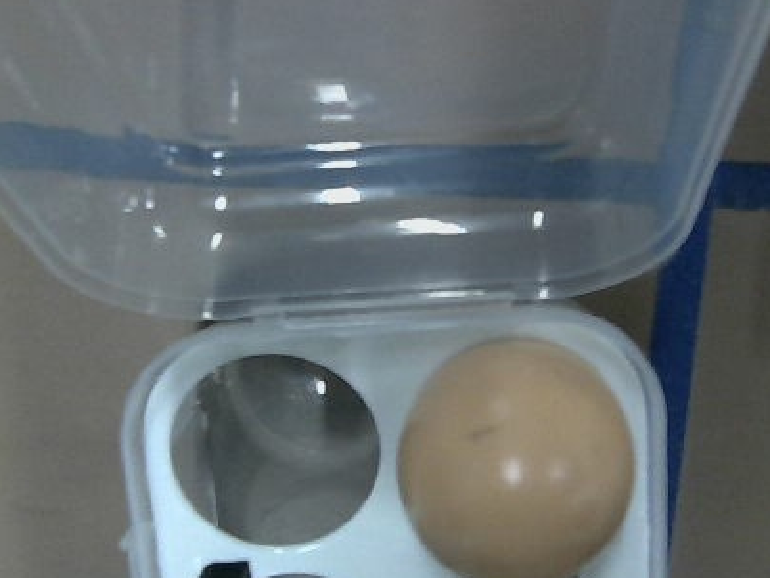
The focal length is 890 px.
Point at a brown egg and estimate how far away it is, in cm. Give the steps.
Pixel: (518, 458)
Endpoints: (433, 375), (596, 550)
Apparent size = √((596 - 433)² + (550 - 375)²) = 239 px
Actual size ≈ 3.9 cm
Distance from the camera = focal length · actual size / apparent size = 890 · 3.9 / 239 = 14.5 cm
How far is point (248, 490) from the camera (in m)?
0.174
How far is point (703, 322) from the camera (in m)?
0.195
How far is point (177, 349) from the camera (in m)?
0.157
